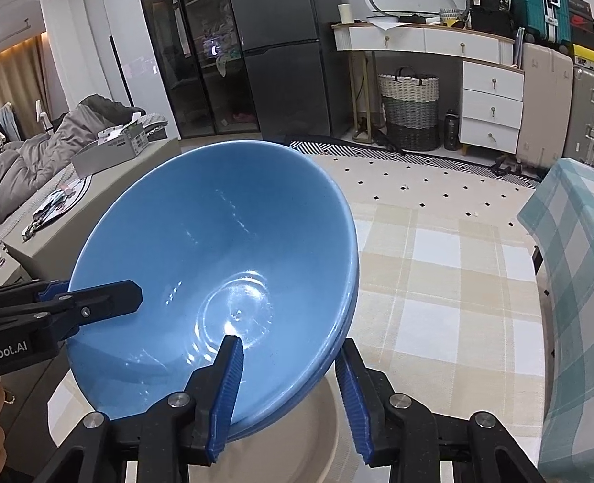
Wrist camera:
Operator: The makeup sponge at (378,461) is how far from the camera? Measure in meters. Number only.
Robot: not in this picture
Operator: Say how far the spot at pixel (212,84) is from the spot at pixel (255,122). Measure in meters. Number only.
Robot: 0.44
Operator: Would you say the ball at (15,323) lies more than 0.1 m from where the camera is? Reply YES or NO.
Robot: ball not visible
Operator: Locate a pale beige bowl with one point.
Robot: (275,469)
Operator: What's the distance from my viewpoint to the beige checked tablecloth at (442,301)? Measure in meters. Number only.
Robot: 0.33
